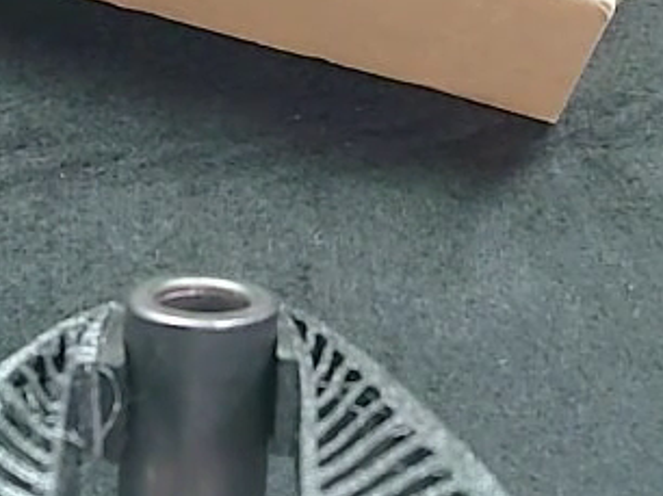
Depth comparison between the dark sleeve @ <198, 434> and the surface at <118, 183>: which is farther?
the surface at <118, 183>
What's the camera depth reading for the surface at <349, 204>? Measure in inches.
8.3 inches
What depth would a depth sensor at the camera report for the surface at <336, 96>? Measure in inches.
8.8 inches
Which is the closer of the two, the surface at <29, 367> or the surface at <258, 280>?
the surface at <29, 367>
